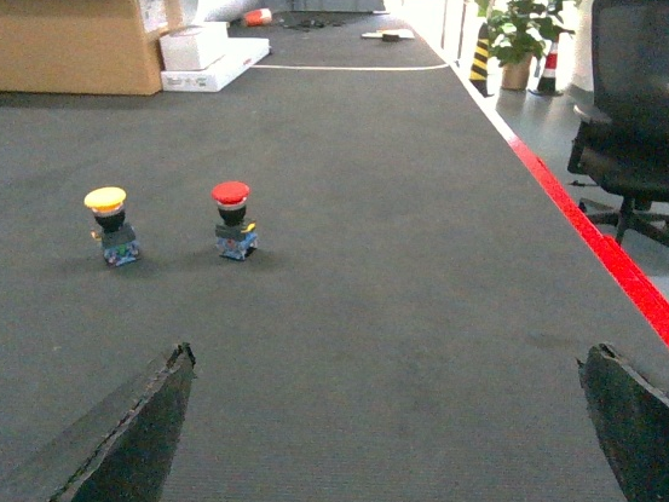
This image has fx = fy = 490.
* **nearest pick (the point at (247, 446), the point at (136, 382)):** point at (136, 382)
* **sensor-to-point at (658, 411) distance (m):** 0.080
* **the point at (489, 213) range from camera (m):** 0.648
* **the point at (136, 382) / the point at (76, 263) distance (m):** 0.510
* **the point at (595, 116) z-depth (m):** 1.717
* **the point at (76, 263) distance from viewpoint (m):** 0.531
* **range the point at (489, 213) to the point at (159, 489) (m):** 0.616
